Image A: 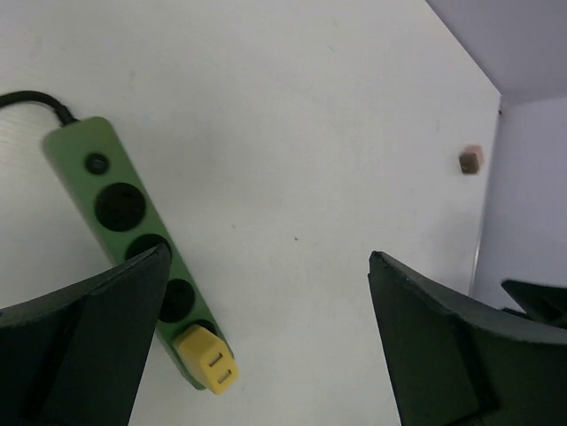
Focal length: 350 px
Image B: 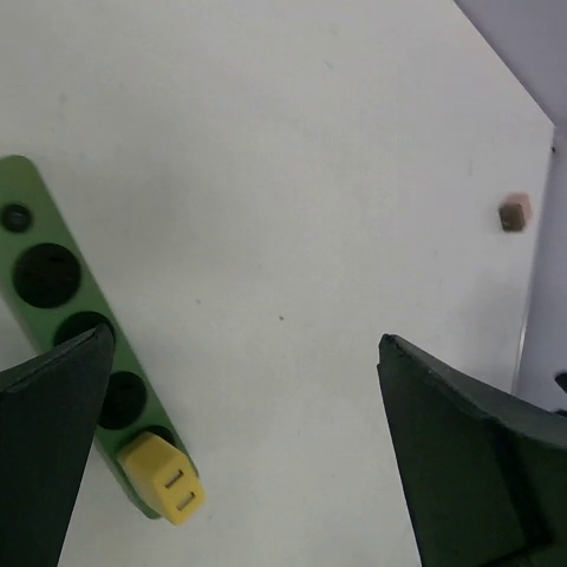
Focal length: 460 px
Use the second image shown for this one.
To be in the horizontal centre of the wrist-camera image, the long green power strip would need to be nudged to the right.
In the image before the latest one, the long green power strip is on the left.
